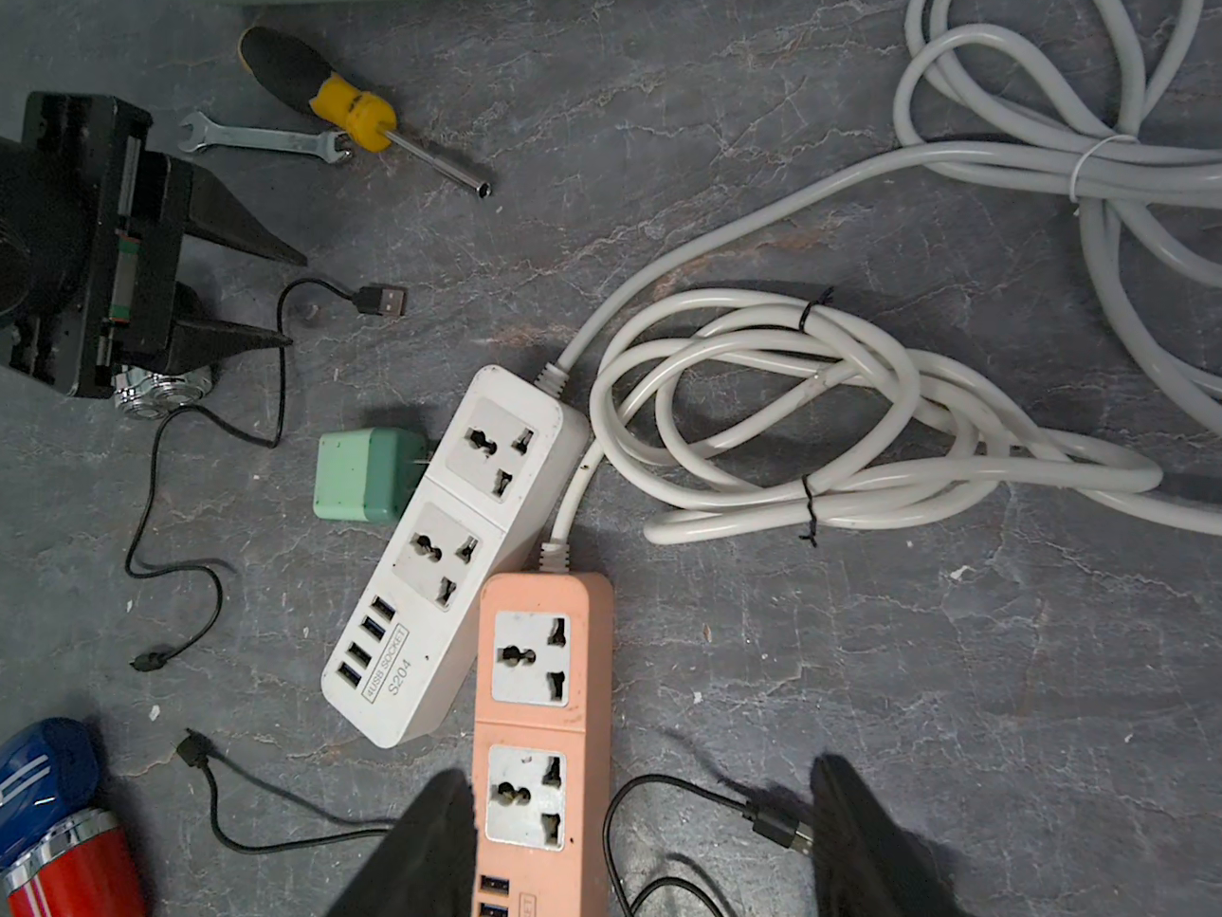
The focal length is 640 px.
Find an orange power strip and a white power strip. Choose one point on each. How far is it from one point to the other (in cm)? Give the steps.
Orange power strip: pixel (542, 699), depth ≈ 25.4 cm
White power strip: pixel (449, 541), depth ≈ 27.5 cm
Offset across the image ≈ 7.1 cm
Depth offset = 27.5 - 25.4 = 2.1 cm
Straight-line distance = sqrt(offset across the image^2 + depth offset^2) = sqrt(7.1^2 + 2.1^2) = 7.4 cm
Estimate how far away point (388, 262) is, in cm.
34.6
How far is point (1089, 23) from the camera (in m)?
0.255
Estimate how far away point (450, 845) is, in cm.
7.9
